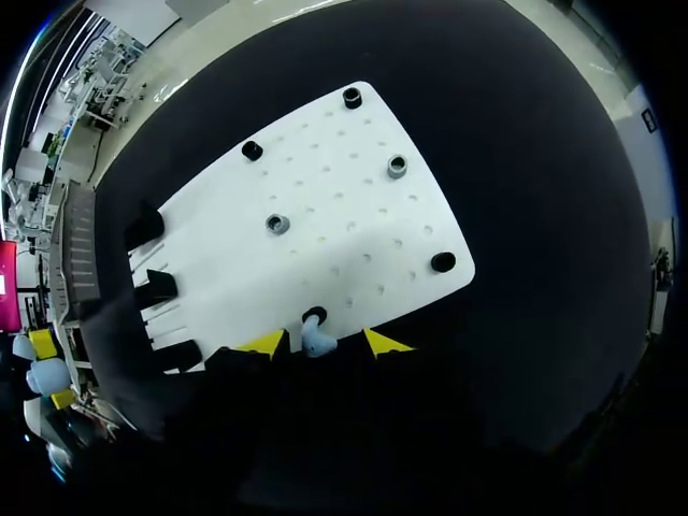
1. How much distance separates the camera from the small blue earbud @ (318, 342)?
10.3 cm
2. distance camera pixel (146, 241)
16.0 cm
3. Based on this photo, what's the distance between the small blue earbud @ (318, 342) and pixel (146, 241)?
18.2 cm
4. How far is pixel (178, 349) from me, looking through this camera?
14.0 cm
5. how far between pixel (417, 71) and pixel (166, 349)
31.4 cm
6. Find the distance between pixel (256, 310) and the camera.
14.5 cm
